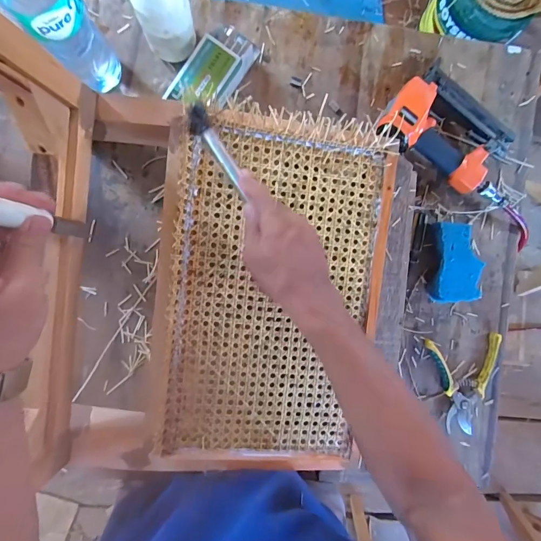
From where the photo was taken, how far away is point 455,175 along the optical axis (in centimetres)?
57.3

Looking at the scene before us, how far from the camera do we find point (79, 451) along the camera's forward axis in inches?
18.56

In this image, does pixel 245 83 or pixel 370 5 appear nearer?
pixel 245 83

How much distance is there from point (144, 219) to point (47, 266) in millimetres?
190

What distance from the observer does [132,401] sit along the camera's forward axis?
1.905ft

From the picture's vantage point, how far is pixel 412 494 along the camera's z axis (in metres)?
0.304

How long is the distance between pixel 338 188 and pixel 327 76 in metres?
0.224

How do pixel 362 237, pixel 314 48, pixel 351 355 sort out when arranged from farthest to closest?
pixel 314 48
pixel 362 237
pixel 351 355

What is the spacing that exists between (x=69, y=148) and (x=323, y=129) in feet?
1.029

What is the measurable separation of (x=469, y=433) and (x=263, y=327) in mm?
473

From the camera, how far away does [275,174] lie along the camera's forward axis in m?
0.471

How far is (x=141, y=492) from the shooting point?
518 millimetres

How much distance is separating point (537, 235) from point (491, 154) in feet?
3.504

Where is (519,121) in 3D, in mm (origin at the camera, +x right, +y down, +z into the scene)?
(434, -260, 606)

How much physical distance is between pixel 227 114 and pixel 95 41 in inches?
8.04

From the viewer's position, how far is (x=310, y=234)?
14.58 inches

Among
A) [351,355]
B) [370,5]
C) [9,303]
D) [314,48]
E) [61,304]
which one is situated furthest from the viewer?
[370,5]

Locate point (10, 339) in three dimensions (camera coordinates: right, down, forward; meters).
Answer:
(-0.199, 0.053, 0.266)

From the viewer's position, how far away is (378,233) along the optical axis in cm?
49.3

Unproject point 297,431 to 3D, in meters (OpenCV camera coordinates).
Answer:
(0.039, 0.233, 0.503)

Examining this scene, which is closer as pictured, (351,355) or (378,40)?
(351,355)

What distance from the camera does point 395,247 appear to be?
0.535m

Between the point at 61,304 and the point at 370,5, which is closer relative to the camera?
the point at 61,304
